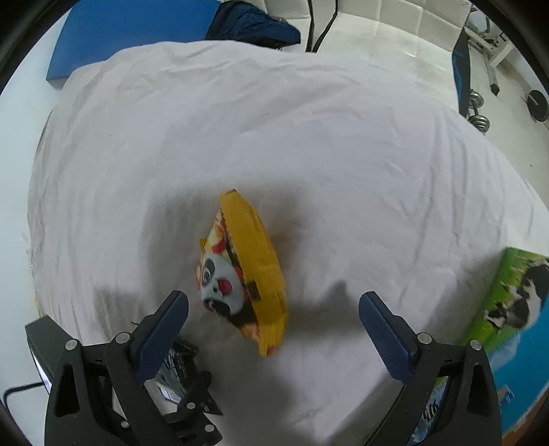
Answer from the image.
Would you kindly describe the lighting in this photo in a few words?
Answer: Bright, with soft shadows
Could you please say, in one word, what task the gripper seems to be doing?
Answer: Grasping
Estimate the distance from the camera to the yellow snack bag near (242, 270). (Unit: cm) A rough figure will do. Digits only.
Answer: 10
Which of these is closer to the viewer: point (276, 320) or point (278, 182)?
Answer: point (276, 320)
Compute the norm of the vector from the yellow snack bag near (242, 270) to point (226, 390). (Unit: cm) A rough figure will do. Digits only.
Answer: 15
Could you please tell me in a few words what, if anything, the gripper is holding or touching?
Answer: Nothing, the jaws are empty
